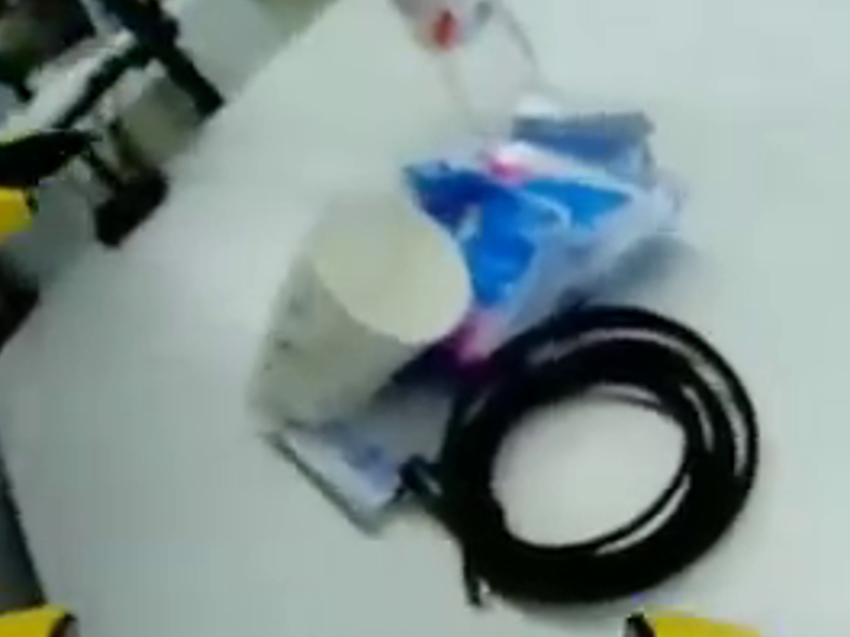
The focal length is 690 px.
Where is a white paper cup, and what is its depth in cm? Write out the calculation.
Position in the image: (378, 278)
Edge pixels: (297, 265), (398, 365)
Apparent size = sqrt((398 - 297)**2 + (365 - 265)**2) = 142 px
Physical size ~ 4.9 cm
Distance = focal length * physical size / apparent size = 690 * 4.9 / 142 = 23.8 cm
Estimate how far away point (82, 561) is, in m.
0.363
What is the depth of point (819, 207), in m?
0.224
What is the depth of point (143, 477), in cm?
38.2
